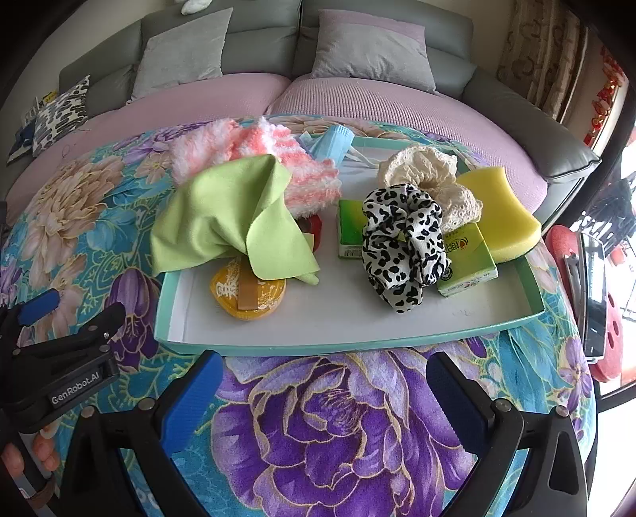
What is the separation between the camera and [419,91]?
1.761 feet

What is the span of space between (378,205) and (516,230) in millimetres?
124

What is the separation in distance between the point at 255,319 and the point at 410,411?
0.121m

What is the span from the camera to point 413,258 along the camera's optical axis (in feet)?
0.459

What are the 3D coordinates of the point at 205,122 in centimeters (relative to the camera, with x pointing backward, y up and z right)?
(-33.6, 28.5, -21.1)

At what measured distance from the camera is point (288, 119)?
0.334m

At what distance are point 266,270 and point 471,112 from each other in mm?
832

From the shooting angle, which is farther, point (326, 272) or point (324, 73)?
point (324, 73)

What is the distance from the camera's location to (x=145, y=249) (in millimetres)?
188

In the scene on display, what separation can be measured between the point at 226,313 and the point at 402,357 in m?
0.127

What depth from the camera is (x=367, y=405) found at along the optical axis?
138 mm

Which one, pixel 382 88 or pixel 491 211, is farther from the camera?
pixel 382 88

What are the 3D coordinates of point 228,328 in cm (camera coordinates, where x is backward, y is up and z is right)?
(-15.8, -3.3, -6.5)

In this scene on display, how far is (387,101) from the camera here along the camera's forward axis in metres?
0.435

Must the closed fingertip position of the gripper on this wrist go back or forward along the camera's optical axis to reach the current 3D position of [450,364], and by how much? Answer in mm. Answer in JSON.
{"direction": "back", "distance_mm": 39}

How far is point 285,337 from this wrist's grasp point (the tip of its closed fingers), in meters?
0.038

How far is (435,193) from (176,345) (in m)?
0.225

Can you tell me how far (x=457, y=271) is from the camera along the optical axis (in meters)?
0.155

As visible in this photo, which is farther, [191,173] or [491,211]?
[491,211]

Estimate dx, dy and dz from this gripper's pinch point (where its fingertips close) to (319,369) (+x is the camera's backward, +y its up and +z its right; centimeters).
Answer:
(-2.1, -2.0, -0.3)

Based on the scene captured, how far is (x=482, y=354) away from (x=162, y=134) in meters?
0.556

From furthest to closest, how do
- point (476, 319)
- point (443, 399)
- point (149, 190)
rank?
point (149, 190)
point (476, 319)
point (443, 399)

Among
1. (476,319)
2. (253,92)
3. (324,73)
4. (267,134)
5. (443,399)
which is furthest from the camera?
(324,73)

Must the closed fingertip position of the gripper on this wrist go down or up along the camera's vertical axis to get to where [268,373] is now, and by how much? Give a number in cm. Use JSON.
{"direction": "down", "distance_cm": 2.2}

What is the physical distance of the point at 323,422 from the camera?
0.430 ft

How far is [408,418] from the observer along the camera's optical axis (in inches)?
5.24

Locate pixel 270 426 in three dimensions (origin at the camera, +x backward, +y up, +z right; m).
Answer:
(-0.127, -0.088, -0.031)
